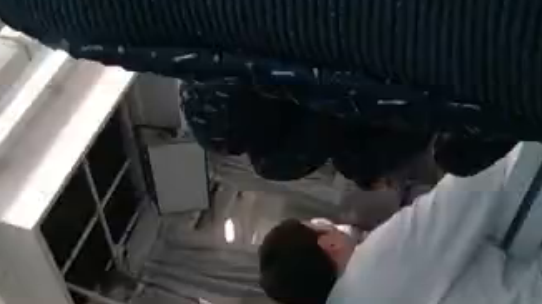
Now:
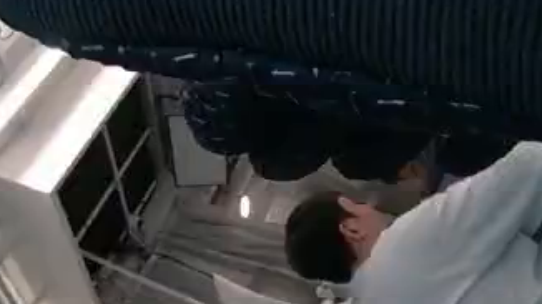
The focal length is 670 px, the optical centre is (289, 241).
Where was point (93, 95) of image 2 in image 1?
[73, 126]
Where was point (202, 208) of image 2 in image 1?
[186, 235]
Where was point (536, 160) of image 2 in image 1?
[496, 173]
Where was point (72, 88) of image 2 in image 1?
[51, 122]
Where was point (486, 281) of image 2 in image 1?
[455, 292]
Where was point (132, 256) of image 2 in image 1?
[118, 286]
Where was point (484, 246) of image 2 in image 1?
[452, 259]
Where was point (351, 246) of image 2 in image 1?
[325, 266]
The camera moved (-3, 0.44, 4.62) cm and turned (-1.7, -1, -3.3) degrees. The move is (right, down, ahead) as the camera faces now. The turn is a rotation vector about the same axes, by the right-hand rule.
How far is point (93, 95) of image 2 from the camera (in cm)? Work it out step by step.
Match in image 1: (73, 126)
Lens distortion: small
Without the rotation = (73, 126) rotated by (1.7, 1, 3.3) degrees = (92, 94)
Parallax in x = 92 - 93 = -1 px, too small to triangulate
Estimated depth ≈ 350.3 cm
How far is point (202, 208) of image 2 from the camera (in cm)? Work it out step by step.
Match in image 1: (186, 235)
Lens distortion: small
Without the rotation = (186, 235) rotated by (1.7, 1, 3.3) degrees = (199, 210)
Parallax in x = 199 - 202 = -3 px, too small to triangulate
Estimated depth ≈ 560.1 cm
